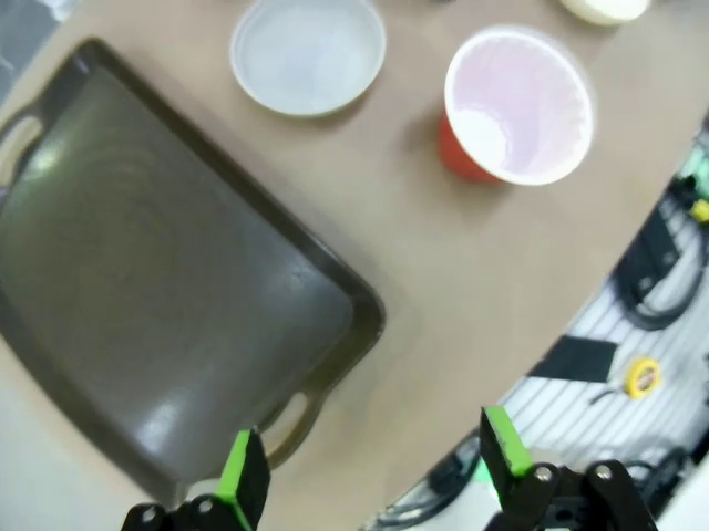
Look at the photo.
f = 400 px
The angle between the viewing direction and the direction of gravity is 4 degrees.
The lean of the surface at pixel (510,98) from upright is 1 degree.
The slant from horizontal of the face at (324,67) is 16 degrees.
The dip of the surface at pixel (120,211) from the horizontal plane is 1 degree.
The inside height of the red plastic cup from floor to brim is 10.5 centimeters.
